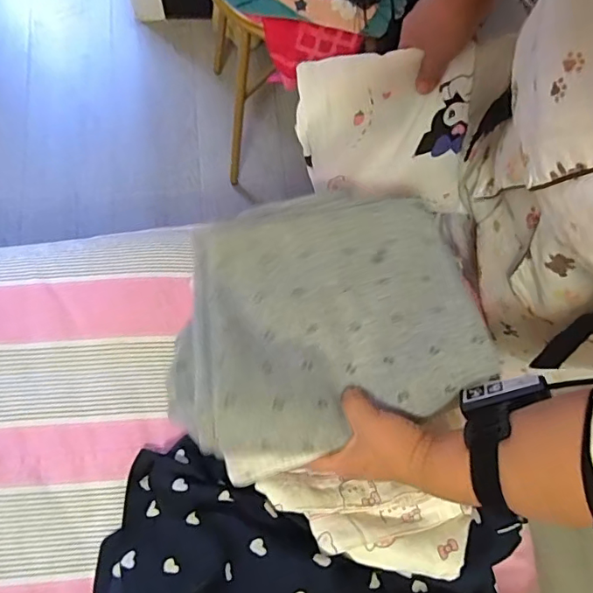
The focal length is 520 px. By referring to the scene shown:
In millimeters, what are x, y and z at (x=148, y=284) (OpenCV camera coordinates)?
(-158, -11, 570)

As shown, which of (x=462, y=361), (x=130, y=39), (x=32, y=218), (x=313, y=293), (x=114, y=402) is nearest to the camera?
(x=462, y=361)

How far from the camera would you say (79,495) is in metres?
0.498

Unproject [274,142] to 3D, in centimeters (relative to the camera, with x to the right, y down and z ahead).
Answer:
(-5.0, -36.2, 127.5)

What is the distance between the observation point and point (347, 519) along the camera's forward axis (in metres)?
0.447

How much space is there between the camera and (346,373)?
0.460m

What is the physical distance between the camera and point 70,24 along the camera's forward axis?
1398mm

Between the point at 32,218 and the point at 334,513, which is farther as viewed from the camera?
the point at 32,218

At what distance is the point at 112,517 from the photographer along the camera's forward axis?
48.9 centimetres

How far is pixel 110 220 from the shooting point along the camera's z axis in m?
1.187

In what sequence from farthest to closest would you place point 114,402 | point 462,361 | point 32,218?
1. point 32,218
2. point 114,402
3. point 462,361

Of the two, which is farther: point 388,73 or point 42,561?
point 388,73

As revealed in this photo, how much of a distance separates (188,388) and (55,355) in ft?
0.588

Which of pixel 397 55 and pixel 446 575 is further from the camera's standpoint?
pixel 397 55

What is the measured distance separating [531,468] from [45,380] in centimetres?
46.0

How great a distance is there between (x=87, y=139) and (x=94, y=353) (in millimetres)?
877

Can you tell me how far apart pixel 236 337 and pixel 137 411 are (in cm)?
14.6

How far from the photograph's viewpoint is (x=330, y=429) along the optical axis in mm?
428

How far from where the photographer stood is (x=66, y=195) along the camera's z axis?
3.923 ft

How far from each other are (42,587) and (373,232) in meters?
0.446

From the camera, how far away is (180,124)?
4.296 feet

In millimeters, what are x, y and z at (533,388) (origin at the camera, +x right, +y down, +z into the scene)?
(185, 72, 391)

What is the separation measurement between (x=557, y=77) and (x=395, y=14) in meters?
0.722
